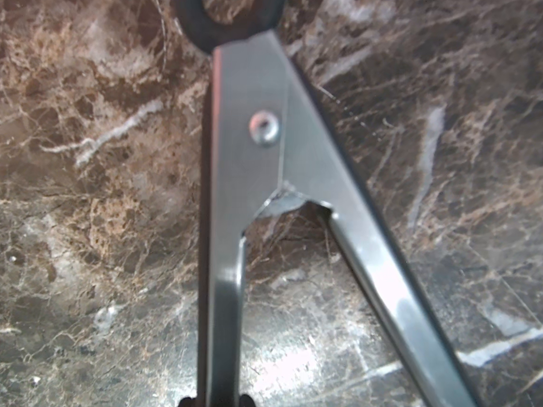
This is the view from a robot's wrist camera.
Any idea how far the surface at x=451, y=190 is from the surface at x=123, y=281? It comes to 143 mm.
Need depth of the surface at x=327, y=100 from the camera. 134 mm or so.
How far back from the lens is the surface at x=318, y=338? Close to 144 mm.
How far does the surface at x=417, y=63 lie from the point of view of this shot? 133 mm, roughly.
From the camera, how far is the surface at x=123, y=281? The camera is 140 mm from the surface at x=123, y=281.
